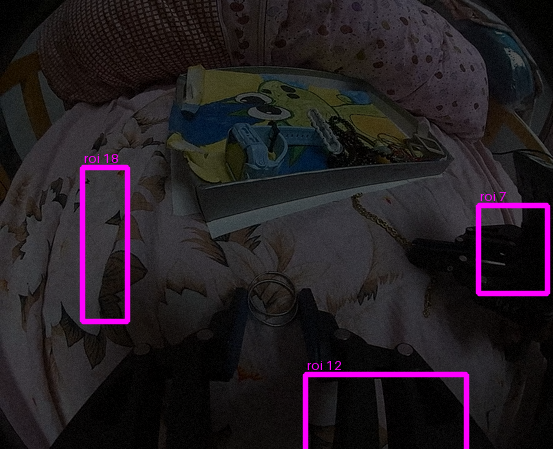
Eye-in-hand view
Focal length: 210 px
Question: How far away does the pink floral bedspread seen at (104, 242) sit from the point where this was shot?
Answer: Roughly 0.109 m.

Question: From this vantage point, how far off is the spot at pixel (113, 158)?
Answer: Roughly 0.164 m.

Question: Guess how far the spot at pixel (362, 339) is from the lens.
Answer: Roughly 0.073 m.

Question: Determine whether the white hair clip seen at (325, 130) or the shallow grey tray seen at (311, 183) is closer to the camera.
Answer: The shallow grey tray.

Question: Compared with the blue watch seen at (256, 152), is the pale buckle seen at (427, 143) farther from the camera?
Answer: Yes.

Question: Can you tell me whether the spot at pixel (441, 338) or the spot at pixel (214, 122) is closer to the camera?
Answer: The spot at pixel (441, 338).

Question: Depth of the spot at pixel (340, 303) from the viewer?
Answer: Roughly 0.120 m.

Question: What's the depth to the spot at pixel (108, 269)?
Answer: Roughly 0.087 m.

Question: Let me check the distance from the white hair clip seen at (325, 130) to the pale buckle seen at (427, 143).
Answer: Roughly 0.185 m.

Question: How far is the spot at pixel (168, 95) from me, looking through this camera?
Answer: Roughly 0.236 m.

